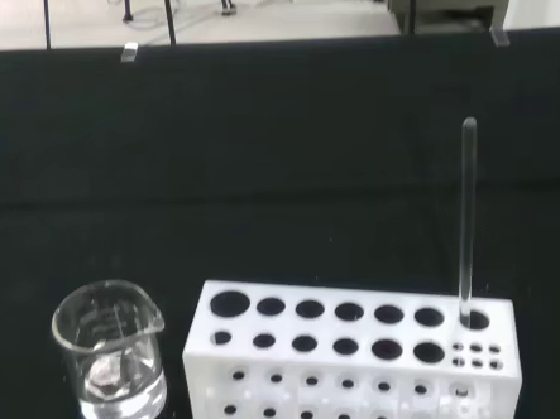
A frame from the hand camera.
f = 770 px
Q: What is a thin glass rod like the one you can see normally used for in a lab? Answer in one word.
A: Stirring
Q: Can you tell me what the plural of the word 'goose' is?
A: The plural of 'goose' is 'geese'.
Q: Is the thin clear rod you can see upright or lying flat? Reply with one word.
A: Upright
Q: What is the true 3D distance from the surface at (x=336, y=396) to the surface at (x=15, y=68)?
A: 68.8 centimeters
Q: what's the real distance the rack located at (x=349, y=386) to the surface at (x=3, y=264)
A: 37.7 centimeters
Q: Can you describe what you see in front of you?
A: A glass beaker holding some clear liquid sits beside a white rack with many round holes and a thin clear rod standing in it, all against a black backdrop.
Q: Please report the distance between the lens and the rack located at (x=349, y=386).
A: 53.4 centimeters
Q: Range to the surface at (x=455, y=150)?
A: 84.7 centimeters
